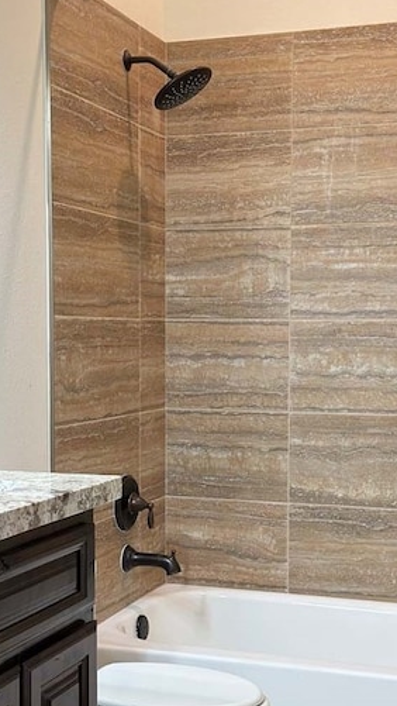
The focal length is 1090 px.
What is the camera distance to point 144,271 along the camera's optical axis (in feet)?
11.3

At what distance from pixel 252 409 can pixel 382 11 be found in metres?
1.29

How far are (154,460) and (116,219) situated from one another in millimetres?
799

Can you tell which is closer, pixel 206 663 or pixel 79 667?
pixel 79 667

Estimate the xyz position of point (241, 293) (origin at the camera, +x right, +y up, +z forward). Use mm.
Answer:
(139, 189, 3529)

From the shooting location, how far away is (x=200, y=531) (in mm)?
3586

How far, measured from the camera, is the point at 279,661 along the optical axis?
9.28ft

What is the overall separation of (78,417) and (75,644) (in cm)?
119

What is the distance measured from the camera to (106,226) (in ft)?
10.3

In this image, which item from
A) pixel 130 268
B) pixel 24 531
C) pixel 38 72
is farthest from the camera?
pixel 130 268

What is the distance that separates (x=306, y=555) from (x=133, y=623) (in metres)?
0.65

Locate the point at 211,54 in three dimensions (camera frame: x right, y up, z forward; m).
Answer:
(0.04, 0.96, 3.57)

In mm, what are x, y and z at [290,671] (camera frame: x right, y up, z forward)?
(240, -828, 2794)

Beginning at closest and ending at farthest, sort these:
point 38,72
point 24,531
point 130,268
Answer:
point 24,531 → point 38,72 → point 130,268

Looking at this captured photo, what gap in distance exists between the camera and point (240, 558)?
139 inches

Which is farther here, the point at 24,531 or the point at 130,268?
the point at 130,268

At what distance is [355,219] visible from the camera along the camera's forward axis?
11.2 feet

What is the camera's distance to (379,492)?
133 inches

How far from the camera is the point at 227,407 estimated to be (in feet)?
11.7

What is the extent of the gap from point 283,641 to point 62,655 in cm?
172

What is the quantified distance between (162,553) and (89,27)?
167 centimetres

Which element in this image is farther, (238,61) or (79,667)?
(238,61)

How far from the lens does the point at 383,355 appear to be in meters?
3.37
